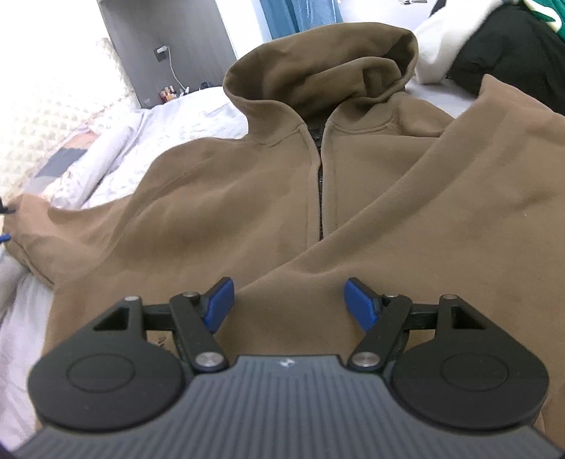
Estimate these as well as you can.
Question: Point to a brown hoodie.
Answer: x=248, y=197

Question: Give me the range from the camera to pixel x=138, y=79. Measure in inches. Leave out the unit.
Answer: 45.0

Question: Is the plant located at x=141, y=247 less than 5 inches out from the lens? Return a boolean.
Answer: Plant not found

Question: How far does the camera sit from the white sheet located at x=169, y=122, in inches? Leave out the unit.
Answer: 29.8

